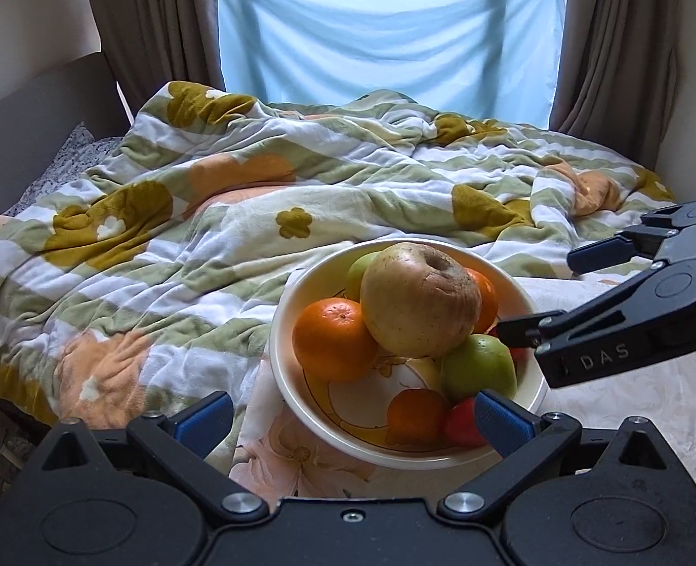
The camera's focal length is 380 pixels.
Prompt: Compute the depth of the surface at x=281, y=485 in camera coordinates.
Response: 20.2 cm

Prompt: What is the depth value of the surface at x=90, y=156?
Response: 88.3 cm

Prompt: Roughly how far is the surface at x=281, y=485 from the surface at x=391, y=75 in the actual scene?
Response: 138.3 cm

Prompt: Find the depth of the surface at x=391, y=75.
Response: 124.3 cm

Prompt: I need to know which of the surface at x=641, y=356 and the surface at x=580, y=478 is farther from the camera.
Response: The surface at x=641, y=356

Prompt: Tell me the distance from the camera to the surface at x=215, y=93.
Response: 85.9 cm

